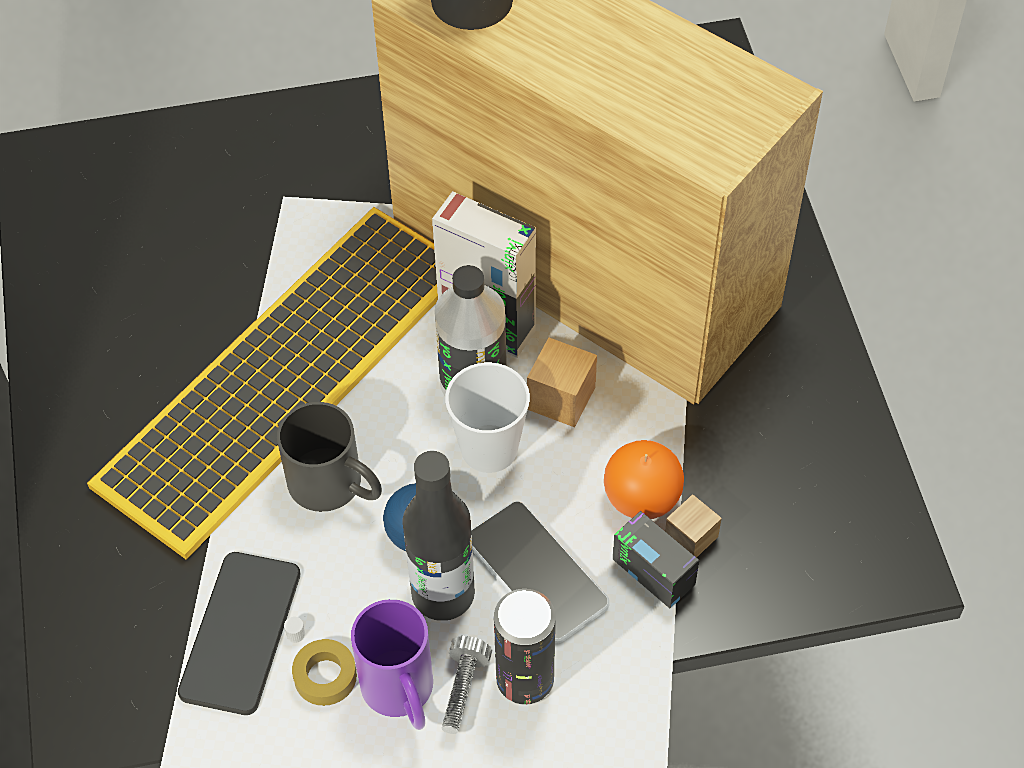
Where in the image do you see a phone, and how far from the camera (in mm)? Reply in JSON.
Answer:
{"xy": [538, 566], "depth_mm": 1712}

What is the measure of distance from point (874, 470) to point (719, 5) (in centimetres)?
157.1

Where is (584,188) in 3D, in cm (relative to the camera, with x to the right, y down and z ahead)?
(6.7, -18.1, 167.6)

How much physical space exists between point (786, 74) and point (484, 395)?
0.423 metres

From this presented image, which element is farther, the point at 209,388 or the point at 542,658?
the point at 209,388

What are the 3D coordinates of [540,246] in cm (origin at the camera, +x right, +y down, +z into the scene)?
(2.8, -13.7, 179.9)

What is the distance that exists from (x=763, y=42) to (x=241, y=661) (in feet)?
5.935

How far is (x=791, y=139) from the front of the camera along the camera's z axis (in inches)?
63.54

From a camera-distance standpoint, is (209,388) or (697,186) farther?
(209,388)

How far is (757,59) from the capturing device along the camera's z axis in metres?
1.638

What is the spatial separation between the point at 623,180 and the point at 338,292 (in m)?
0.389

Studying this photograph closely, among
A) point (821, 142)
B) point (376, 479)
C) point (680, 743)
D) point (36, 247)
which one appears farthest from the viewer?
point (821, 142)

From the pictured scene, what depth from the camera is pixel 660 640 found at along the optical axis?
167.7cm

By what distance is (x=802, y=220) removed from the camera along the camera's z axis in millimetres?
1952

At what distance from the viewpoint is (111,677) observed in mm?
1664

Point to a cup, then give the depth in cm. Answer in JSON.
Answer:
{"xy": [488, 409], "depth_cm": 178.7}

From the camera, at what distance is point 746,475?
177.6cm

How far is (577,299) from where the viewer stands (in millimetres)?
1824

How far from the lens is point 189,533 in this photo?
5.661 feet
